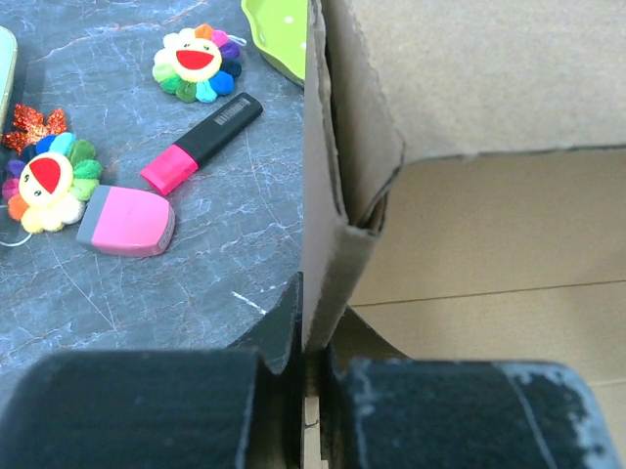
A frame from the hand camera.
Q: A vertical line starts at the photo's centre and slides sideways. To cross the box at (466,122) before reaching a side edge, which way should it slide, right or left?
A: right
Q: For the quickest grab of the box at (466,122), should the gripper parked at the right or left edge of the picture be used?
A: right
Q: A hand reaching in from which edge of the photo is less likely to knock the pink eraser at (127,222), left or right?
A: right
